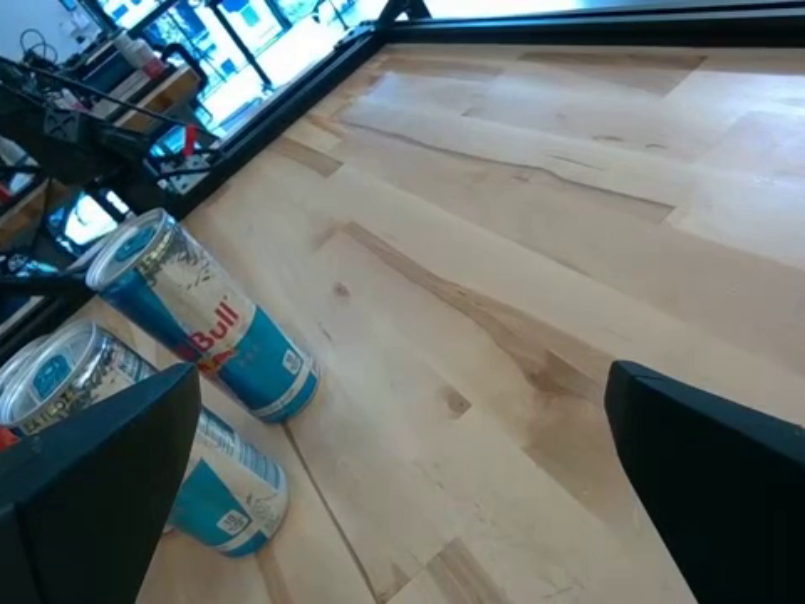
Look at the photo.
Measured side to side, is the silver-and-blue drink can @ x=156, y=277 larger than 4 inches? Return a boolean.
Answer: False
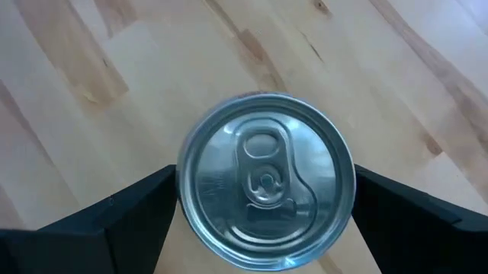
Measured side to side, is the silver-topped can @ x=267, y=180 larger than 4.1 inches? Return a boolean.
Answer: False
